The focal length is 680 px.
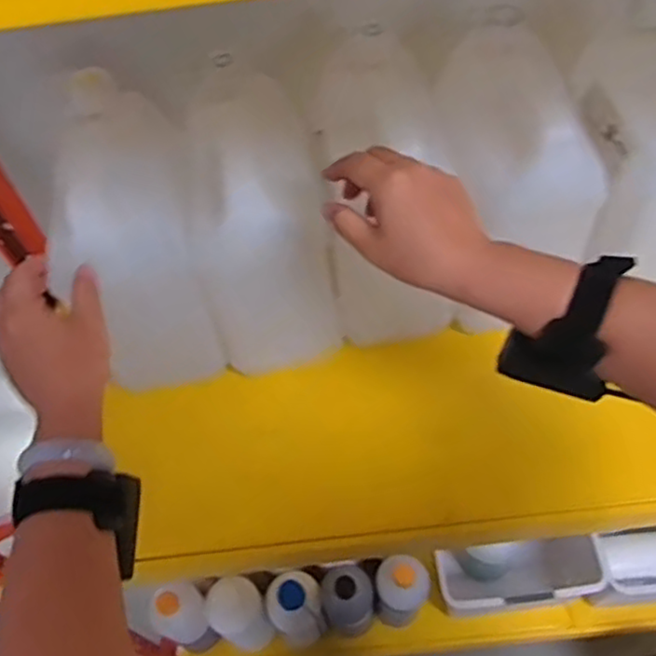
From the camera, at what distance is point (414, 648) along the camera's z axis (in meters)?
1.232

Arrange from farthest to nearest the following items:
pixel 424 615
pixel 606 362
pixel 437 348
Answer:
pixel 424 615 > pixel 437 348 > pixel 606 362

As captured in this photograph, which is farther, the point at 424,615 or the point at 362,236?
the point at 424,615

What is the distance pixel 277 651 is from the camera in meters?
1.203

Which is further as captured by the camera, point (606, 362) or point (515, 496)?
point (515, 496)

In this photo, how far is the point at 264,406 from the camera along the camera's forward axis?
73.3 centimetres

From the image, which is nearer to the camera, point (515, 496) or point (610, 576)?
point (515, 496)

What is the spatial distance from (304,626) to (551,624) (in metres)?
0.471

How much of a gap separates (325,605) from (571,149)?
33.89 inches

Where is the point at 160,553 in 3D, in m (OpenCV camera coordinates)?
(-0.159, 0.214, 0.653)

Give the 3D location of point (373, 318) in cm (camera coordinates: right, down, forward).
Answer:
(4.8, -1.1, 71.7)

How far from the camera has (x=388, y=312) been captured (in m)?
0.713

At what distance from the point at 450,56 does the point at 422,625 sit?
99.2 cm

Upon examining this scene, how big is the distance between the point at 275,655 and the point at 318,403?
2.270 feet

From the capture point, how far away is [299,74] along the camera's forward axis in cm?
63.3

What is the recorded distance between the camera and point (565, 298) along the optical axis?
1.325 ft

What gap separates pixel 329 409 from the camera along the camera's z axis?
726 mm

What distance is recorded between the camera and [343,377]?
73.3 cm

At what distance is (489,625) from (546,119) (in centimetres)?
101.5

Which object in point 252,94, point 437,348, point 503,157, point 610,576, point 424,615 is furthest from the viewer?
point 424,615

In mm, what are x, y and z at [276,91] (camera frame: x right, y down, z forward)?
(-49, -225, 637)

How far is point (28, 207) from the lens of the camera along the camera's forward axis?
0.806 metres

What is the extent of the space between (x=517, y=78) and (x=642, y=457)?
1.218 ft
